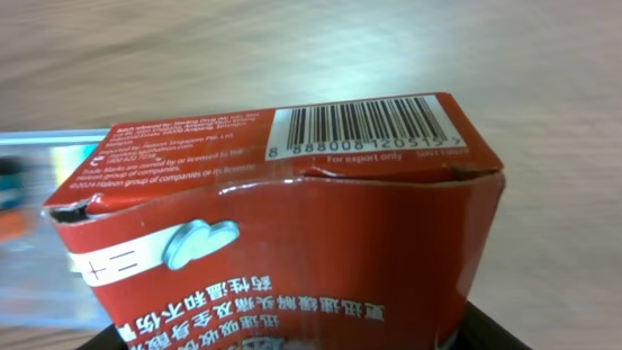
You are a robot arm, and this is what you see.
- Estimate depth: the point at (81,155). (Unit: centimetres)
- Looks like 34.7 centimetres.
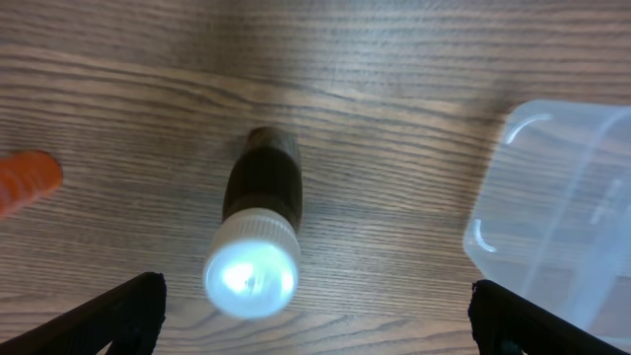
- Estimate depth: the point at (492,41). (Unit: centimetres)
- Looks like 18.3 centimetres.
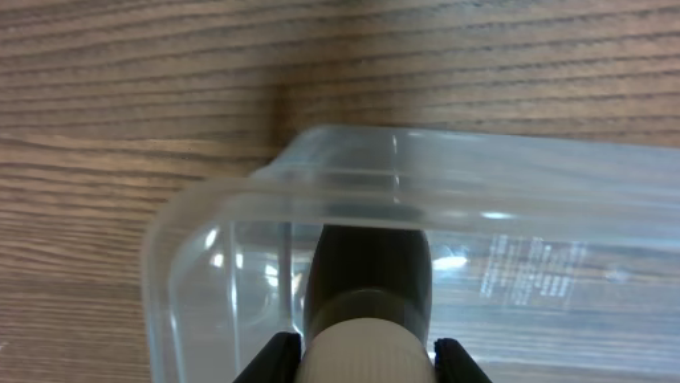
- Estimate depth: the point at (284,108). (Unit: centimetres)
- Looks like 17.3 centimetres.
